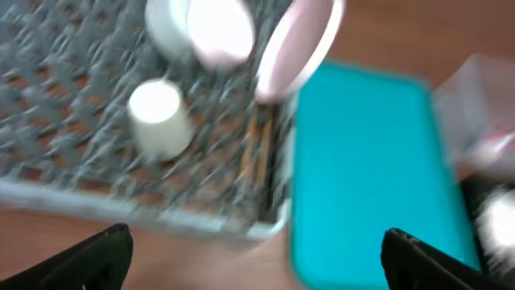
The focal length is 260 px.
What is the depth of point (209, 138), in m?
0.421
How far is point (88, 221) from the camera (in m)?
0.345
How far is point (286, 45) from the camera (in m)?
0.433
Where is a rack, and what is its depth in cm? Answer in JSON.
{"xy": [49, 105], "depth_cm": 38.2}
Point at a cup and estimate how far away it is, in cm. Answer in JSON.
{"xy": [158, 125], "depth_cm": 30.1}
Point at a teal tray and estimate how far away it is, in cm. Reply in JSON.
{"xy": [361, 177], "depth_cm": 45.4}
